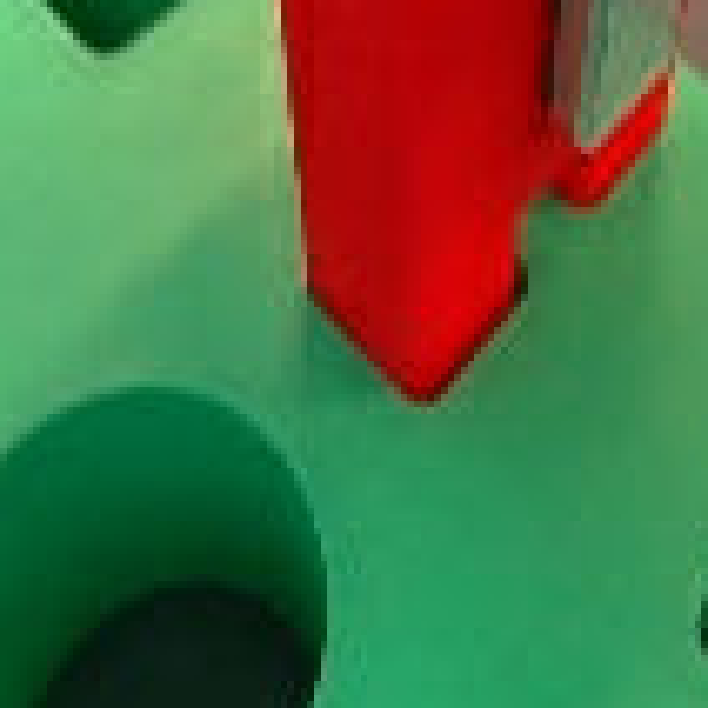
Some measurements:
1. How far is it from the spot at pixel (277, 631) over to the spot at pixel (524, 23)? (Unit: m)
0.101
2. what is distance of the spot at pixel (524, 23) to the camera
(Unit: m)
0.124
3. The spot at pixel (277, 631) is it farther from camera than the spot at pixel (537, 697)? Write 1 for yes and 0 for no.
1
4. I want to know how far the spot at pixel (156, 50) is from the camera. (Unit: m)
0.186
5. Estimate the camera's range to the spot at pixel (163, 671). (Unit: m)
0.191
6. Need depth of the spot at pixel (16, 444) from the camera. (Unit: m)
0.154
7. How far is the spot at pixel (16, 444) to the spot at pixel (163, 671)? (Unit: m)
0.051
